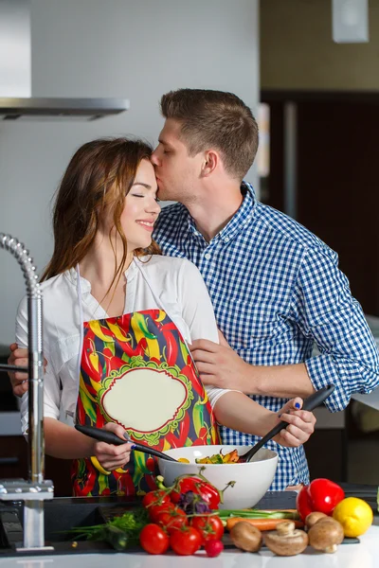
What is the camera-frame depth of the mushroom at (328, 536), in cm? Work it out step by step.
Edge pixels: (326, 516), (326, 553)
Actual size across the line of sight ≈ 6.8 cm
Apparent size = 553 - 516 = 37 px
Focal length ≈ 1560 px
Distance = focal length × actual size / apparent size = 1560 × 6.8 / 37 = 286.7 cm
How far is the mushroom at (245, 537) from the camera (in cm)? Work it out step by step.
Edge pixels: (229, 536), (261, 536)
Actual size across the line of sight ≈ 5.9 cm
Apparent size = 261 - 229 = 32 px
Distance = focal length × actual size / apparent size = 1560 × 5.9 / 32 = 287.6 cm
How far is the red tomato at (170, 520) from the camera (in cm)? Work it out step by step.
Edge pixels: (159, 525), (185, 514)
Actual size across the line of sight ≈ 5.3 cm
Apparent size = √((185 - 159)² + (525 - 514)²) = 28 px
Distance = focal length × actual size / apparent size = 1560 × 5.3 / 28 = 295.3 cm
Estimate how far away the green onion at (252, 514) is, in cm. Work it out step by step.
Edge pixels: (217, 515), (298, 514)
Actual size across the line of sight ≈ 15.6 cm
Apparent size = √((298 - 217)² + (515 - 514)²) = 81 px
Distance = focal length × actual size / apparent size = 1560 × 15.6 / 81 = 300.4 cm
